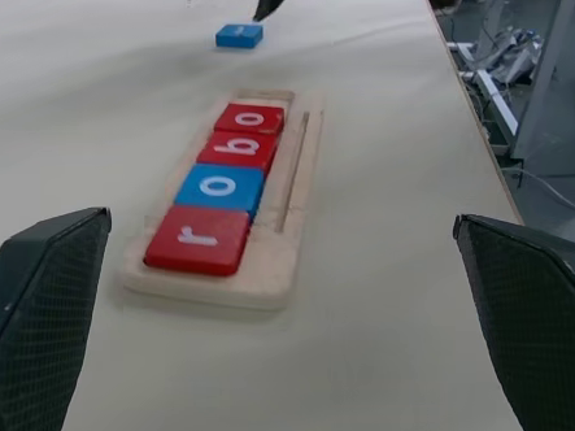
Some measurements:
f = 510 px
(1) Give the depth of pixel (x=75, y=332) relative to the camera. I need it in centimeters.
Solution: approximately 8 cm
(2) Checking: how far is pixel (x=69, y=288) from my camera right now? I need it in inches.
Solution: approximately 3 in
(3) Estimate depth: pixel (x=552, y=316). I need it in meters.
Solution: approximately 0.07 m
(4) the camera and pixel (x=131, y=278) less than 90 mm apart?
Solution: no
